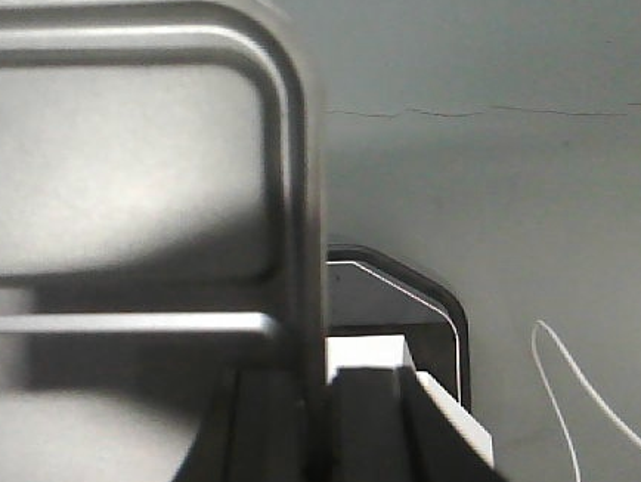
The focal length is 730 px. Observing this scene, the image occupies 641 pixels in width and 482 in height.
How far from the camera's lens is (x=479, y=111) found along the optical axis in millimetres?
902

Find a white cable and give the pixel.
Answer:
[588,388]

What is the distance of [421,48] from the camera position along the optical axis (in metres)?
0.918

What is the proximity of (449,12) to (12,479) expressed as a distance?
856 millimetres

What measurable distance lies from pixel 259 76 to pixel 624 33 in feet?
2.937

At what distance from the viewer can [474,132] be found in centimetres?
90.2

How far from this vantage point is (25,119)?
134mm

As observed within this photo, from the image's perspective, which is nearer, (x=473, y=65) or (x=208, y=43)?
(x=208, y=43)

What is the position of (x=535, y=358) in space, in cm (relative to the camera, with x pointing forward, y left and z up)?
(112.2, -32.9, -18.0)

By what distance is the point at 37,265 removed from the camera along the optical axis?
0.139 meters

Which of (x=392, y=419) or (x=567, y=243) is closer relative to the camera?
(x=392, y=419)

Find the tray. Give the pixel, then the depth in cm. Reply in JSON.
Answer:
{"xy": [59, 172], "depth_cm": 13.6}

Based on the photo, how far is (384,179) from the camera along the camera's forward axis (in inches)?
41.82

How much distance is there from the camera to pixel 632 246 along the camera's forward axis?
1093 millimetres

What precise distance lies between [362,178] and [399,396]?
98.2cm

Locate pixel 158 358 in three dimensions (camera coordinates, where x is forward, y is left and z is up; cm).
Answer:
(14.0, 3.1, -2.3)

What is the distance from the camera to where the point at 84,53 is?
129 millimetres

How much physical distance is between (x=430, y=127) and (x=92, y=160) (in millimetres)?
812

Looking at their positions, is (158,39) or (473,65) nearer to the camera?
(158,39)
